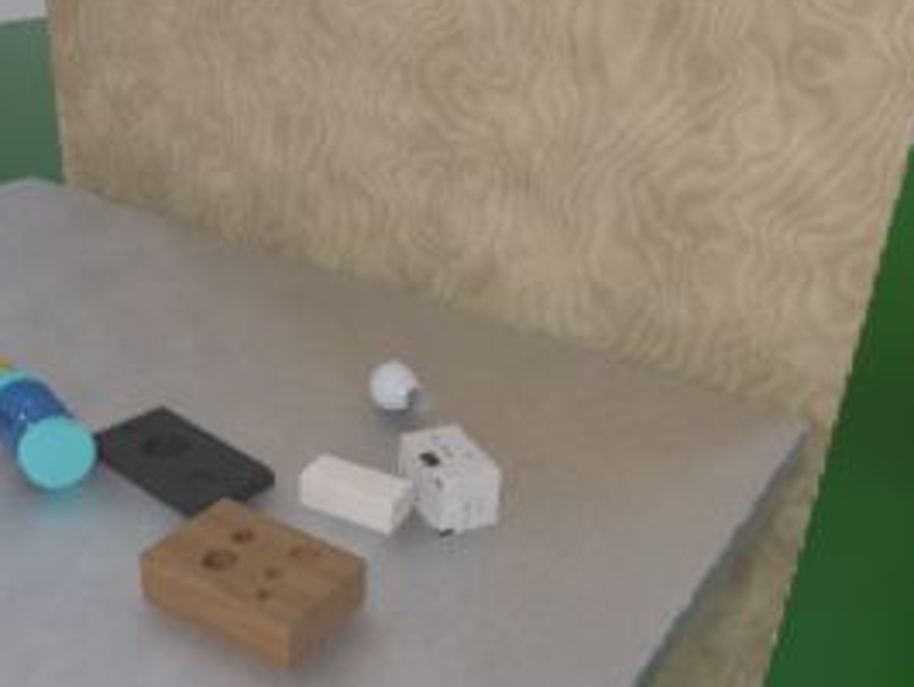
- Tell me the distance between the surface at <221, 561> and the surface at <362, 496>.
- 11.2 centimetres
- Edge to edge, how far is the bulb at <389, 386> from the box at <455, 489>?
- 6.9 centimetres
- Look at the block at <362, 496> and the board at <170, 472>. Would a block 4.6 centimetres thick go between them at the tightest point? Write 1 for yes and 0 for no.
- 0
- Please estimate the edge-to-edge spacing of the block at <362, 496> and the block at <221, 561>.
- 6.0 centimetres
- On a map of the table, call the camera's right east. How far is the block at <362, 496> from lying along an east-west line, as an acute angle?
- 25 deg
